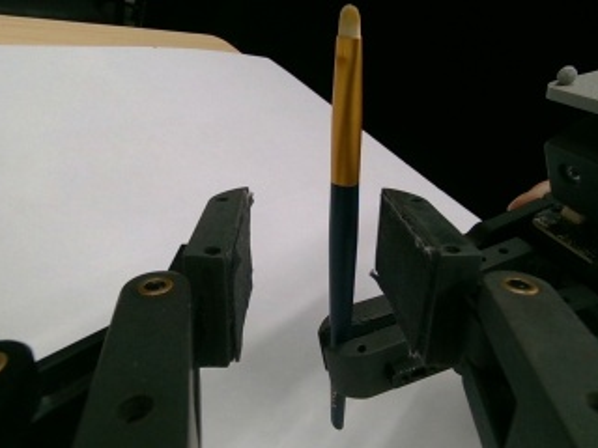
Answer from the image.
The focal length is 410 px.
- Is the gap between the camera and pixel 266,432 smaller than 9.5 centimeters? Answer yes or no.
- no
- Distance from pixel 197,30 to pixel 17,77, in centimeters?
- 121.2 centimeters
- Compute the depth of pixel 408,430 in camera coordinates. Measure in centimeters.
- 22.5 centimeters
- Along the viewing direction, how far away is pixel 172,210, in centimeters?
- 26.7 centimeters
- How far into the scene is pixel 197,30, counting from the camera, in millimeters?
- 1366 millimeters
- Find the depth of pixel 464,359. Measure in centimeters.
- 8.2 centimeters
